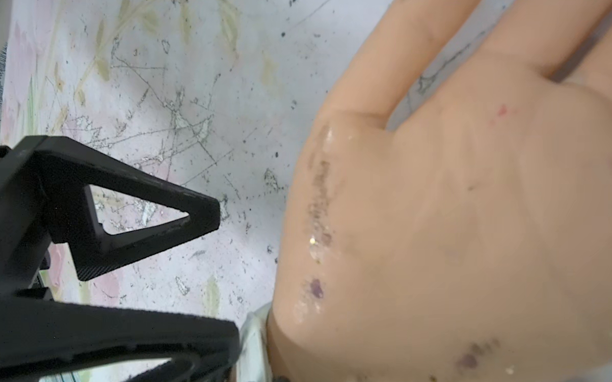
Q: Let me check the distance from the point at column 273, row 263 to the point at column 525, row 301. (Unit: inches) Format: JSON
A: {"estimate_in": 4}
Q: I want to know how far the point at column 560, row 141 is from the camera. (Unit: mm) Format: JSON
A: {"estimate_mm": 76}
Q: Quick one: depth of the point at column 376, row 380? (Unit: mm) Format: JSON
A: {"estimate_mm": 91}
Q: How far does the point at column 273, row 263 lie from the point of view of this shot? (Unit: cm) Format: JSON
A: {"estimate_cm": 17}
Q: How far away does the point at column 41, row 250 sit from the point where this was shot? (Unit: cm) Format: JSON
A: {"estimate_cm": 14}
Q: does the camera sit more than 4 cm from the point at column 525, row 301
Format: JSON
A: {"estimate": true}
